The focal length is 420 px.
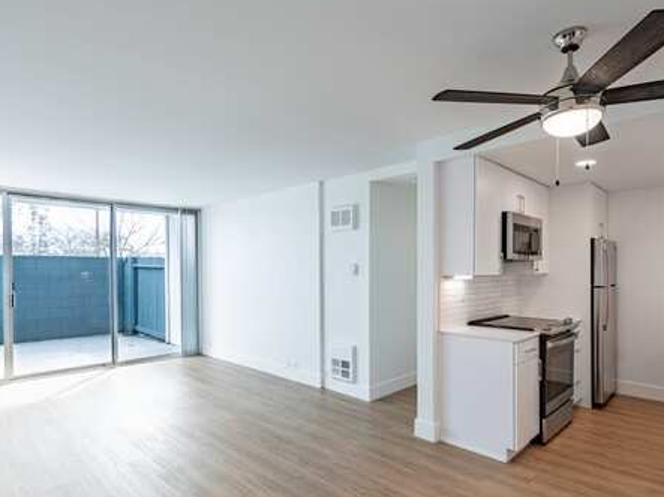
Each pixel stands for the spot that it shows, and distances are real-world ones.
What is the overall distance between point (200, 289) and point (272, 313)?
199cm

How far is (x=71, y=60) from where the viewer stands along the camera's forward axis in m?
2.25

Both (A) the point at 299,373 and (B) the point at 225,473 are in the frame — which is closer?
(B) the point at 225,473

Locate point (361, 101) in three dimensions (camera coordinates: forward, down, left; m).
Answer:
(2.78, -0.96, -0.20)

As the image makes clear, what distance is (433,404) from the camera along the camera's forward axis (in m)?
3.43

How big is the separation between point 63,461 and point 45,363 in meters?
3.41

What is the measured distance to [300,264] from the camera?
535 centimetres

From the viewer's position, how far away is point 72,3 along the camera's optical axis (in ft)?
5.87

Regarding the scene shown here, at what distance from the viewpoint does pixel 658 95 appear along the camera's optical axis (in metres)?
1.68

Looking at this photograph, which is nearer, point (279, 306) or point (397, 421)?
point (397, 421)

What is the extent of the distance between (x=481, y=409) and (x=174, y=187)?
4.47 meters

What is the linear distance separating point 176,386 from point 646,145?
5336 mm

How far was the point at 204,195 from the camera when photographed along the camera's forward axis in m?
6.04

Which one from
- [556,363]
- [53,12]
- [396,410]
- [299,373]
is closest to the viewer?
[53,12]

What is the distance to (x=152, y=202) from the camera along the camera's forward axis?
6.68 m

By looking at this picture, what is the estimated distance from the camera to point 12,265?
5445mm

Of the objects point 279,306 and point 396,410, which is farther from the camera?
point 279,306

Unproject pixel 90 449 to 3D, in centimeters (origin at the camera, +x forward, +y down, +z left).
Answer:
(333, 164, 195)

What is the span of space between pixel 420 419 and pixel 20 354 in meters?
5.46

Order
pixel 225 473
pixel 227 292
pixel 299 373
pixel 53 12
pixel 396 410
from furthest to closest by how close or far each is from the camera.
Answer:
pixel 227 292
pixel 299 373
pixel 396 410
pixel 225 473
pixel 53 12

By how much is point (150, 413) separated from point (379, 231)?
10.1 feet

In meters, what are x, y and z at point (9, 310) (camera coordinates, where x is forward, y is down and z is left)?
(5.35, 0.80, 4.09)

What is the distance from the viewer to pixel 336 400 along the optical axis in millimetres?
4533
